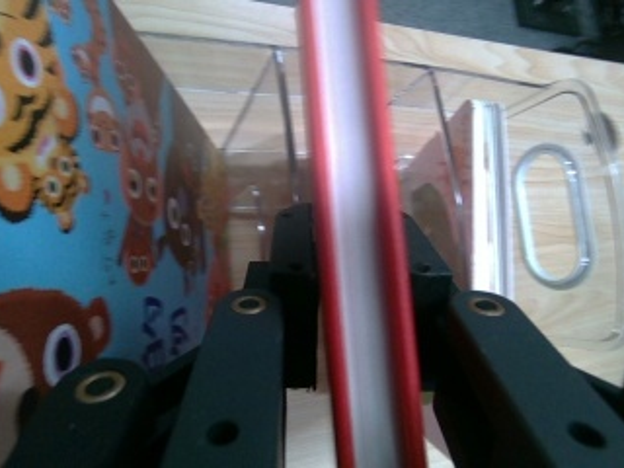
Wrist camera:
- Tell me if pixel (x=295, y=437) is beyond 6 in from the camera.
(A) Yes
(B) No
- A
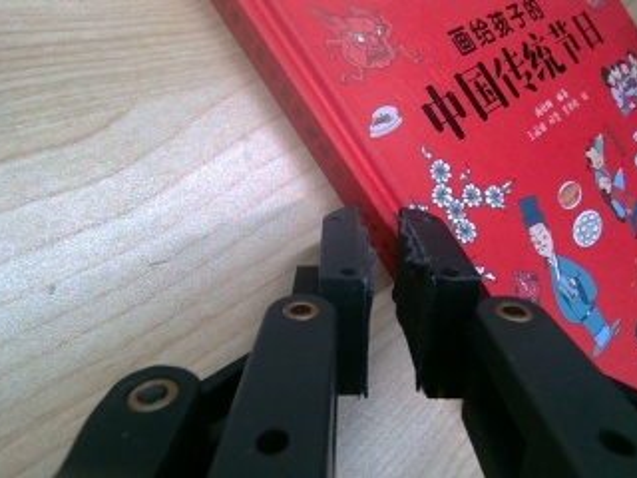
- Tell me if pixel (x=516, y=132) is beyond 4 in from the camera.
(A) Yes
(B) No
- A
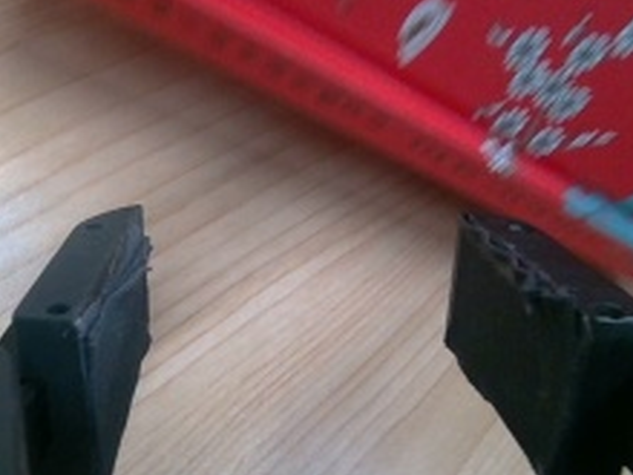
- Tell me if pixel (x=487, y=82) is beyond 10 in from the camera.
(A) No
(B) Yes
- A
